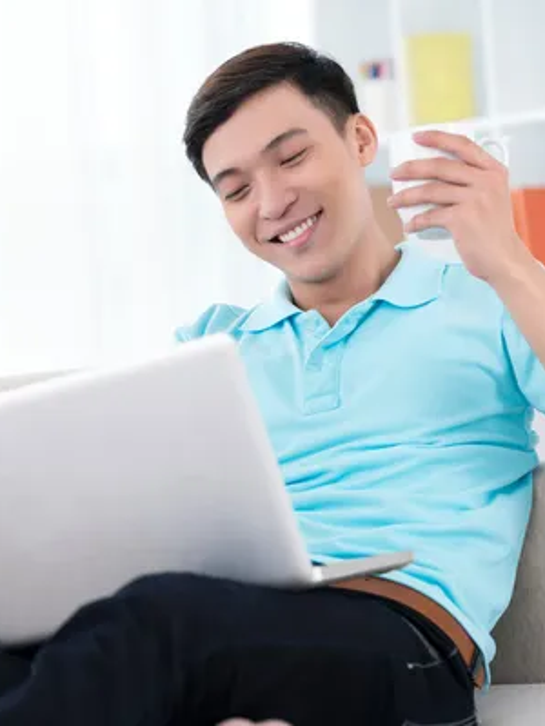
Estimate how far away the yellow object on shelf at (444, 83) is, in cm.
368.8
